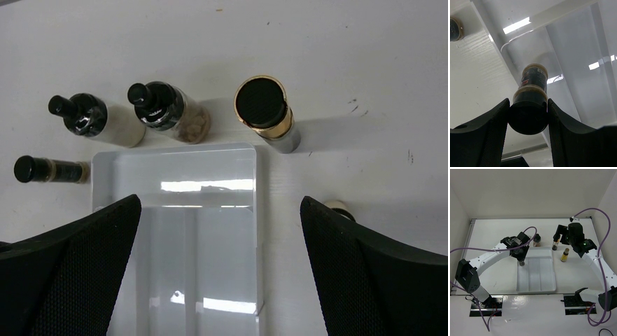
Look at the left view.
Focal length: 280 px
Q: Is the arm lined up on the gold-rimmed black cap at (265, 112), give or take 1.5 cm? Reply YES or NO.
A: NO
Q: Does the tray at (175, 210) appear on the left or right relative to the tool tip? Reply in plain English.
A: left
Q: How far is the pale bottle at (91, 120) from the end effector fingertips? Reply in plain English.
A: I'd put it at 28.5 cm.
